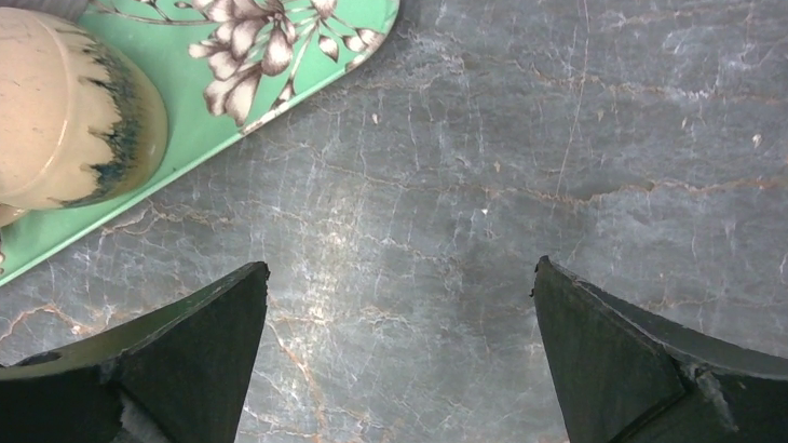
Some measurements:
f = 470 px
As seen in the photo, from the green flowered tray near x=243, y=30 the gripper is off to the right.
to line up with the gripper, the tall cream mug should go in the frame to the right.
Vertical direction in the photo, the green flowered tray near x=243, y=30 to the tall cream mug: down.
